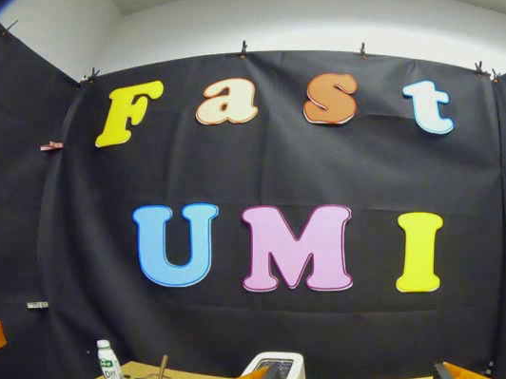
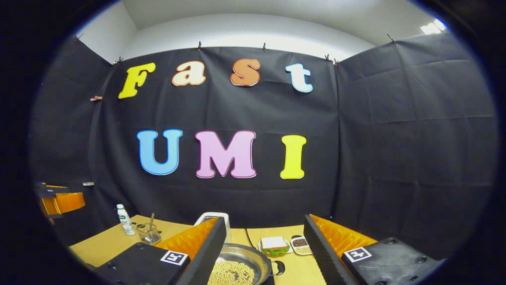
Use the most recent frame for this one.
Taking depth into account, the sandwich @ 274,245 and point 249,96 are 0.937 metres apart.
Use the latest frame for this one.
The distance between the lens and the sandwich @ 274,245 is 0.517 metres.
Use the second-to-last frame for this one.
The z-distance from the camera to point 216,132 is 1.127 metres.
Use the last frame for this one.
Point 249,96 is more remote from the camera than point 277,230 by 0.249 metres.
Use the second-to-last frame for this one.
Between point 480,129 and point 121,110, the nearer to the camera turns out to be point 480,129.
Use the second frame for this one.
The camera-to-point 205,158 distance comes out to 0.916 metres.
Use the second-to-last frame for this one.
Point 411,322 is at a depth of 0.831 metres.
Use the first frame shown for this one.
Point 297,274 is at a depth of 0.952 metres.
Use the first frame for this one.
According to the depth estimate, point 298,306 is 0.925 metres from the camera.
